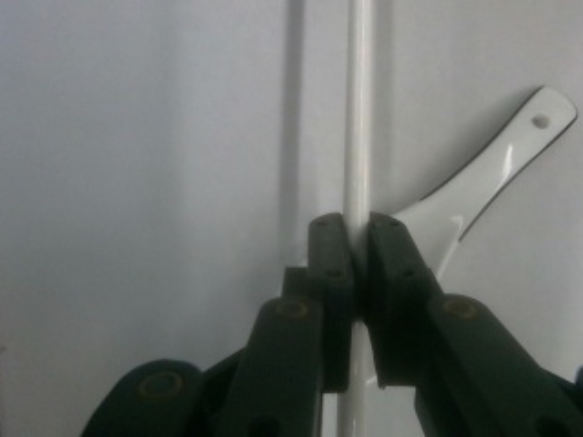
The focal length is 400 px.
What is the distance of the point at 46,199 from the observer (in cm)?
12.6

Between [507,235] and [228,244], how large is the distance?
0.344ft

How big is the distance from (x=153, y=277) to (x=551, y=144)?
0.151 metres

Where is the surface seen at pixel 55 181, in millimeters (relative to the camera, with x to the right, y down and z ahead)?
(-72, -11, 125)

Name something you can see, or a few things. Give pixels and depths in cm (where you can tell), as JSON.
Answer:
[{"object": "white spoon", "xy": [490, 168], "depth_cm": 13.0}, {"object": "thin white chopstick", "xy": [357, 128]}]

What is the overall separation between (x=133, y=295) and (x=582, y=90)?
0.179 m

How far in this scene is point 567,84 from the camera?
14.2cm

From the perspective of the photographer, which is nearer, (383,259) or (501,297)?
(383,259)

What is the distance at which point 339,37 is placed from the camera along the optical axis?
129 millimetres

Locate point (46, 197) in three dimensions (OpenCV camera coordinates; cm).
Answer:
(-7.5, -0.6, 12.6)

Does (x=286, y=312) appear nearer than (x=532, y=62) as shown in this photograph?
Yes

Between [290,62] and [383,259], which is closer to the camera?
[383,259]

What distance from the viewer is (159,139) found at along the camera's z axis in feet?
0.417

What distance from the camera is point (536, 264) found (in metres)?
0.151

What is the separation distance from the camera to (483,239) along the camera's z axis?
0.146m

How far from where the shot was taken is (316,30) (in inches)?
5.04

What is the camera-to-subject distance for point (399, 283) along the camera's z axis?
0.232ft

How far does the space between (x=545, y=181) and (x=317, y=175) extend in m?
0.090
